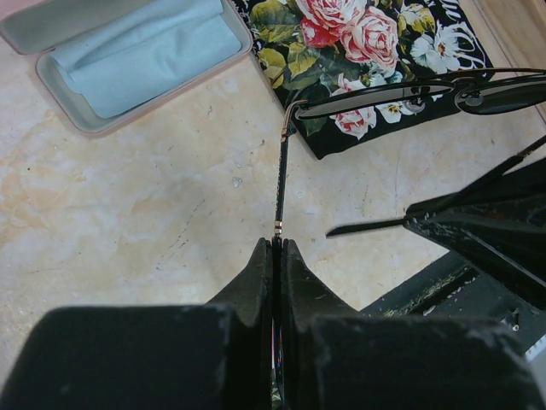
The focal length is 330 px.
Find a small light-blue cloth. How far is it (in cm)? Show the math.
Position in the image: (128, 61)
Opposite edges: (70, 89), (220, 16)
Size in pixels = √((220 - 70)² + (89 - 16)²) = 167 px
Physical size ≈ 13.8 cm
Depth = focal length × physical size / size in pixels = 330 × 13.8 / 167 = 27.3 cm
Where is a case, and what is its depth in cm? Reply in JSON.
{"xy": [35, 26], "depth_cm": 19.7}
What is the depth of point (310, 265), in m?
0.313
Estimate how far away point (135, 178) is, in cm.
26.6
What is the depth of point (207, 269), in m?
0.282
